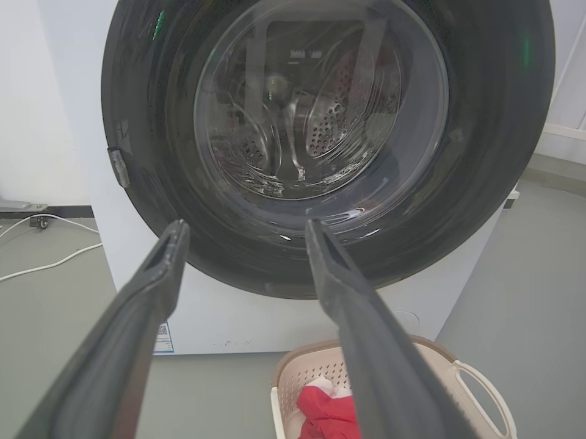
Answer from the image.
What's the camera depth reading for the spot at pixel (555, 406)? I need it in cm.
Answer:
59.8 centimeters.
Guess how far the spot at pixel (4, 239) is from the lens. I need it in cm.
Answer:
Its depth is about 90.2 centimeters.
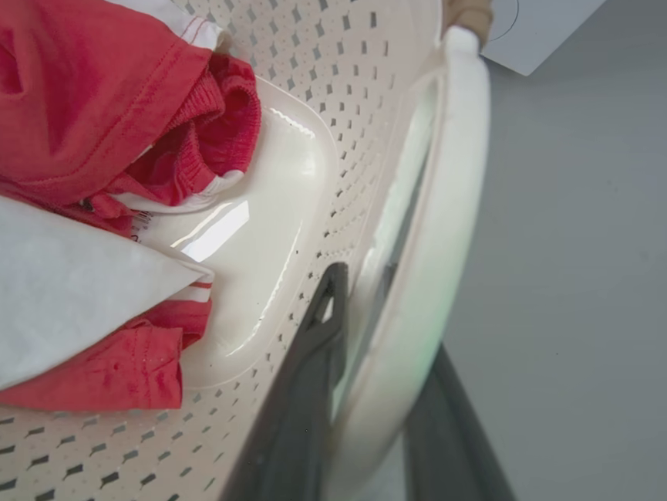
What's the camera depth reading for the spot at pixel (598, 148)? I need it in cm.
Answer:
45.1 centimeters.
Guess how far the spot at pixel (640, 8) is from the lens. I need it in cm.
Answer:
Its depth is about 47.5 centimeters.
